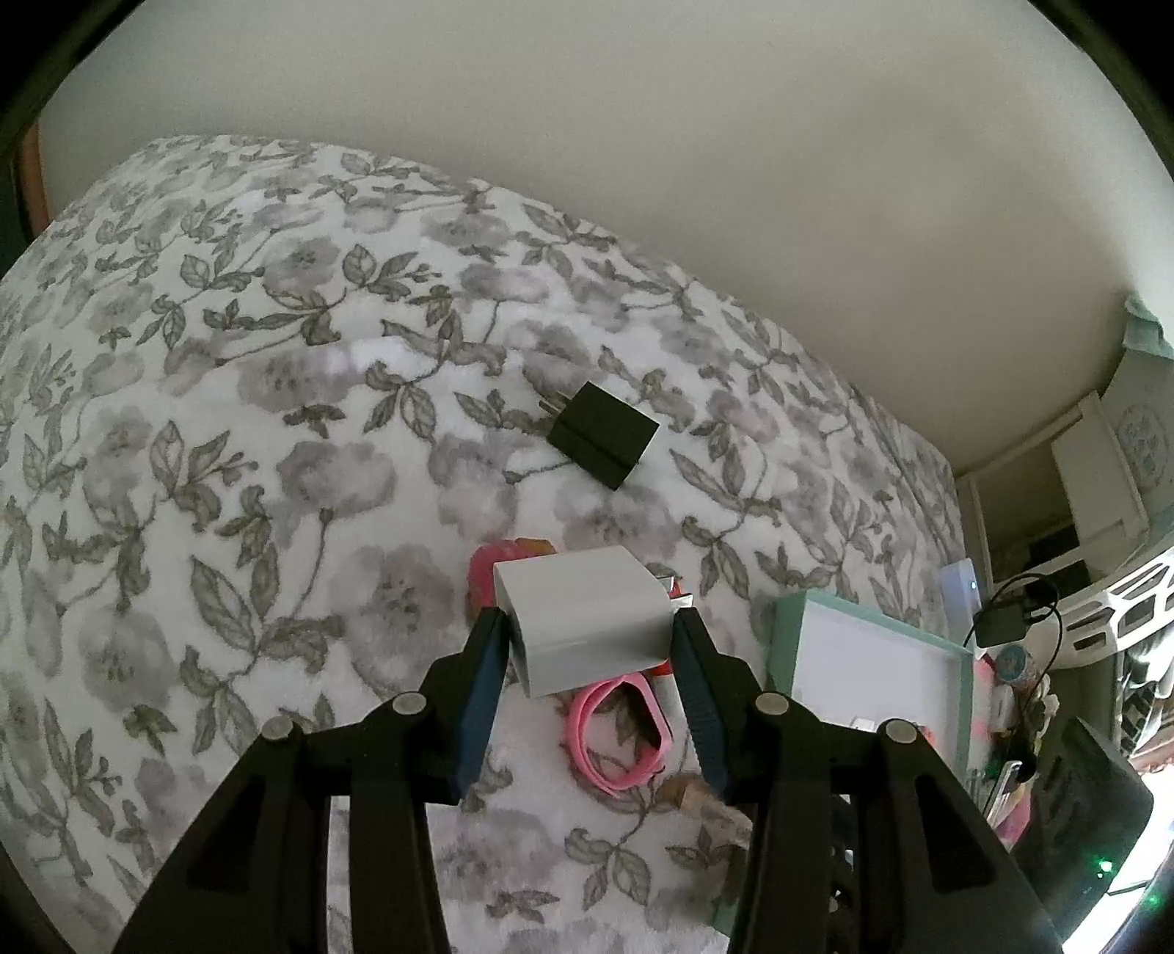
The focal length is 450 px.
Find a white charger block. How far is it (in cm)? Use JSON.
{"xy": [588, 614], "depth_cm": 10.9}
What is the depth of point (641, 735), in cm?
21.8
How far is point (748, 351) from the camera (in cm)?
38.1
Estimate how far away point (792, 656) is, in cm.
24.0
